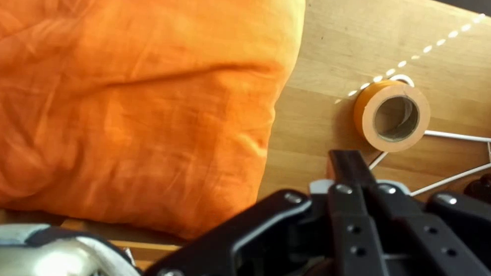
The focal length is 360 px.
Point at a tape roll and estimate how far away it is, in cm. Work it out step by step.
Position in the image: (394, 140)
Endpoints: (366, 88), (418, 140)
Size in pixels = √((418 − 366)² + (140 − 88)²) = 74 px
True size ≈ 12.6 cm
Depth = focal length × true size ÷ size in pixels = 360 × 12.6 ÷ 74 = 61.3 cm
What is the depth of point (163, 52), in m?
0.322
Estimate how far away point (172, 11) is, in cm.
32.4
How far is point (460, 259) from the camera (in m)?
0.085
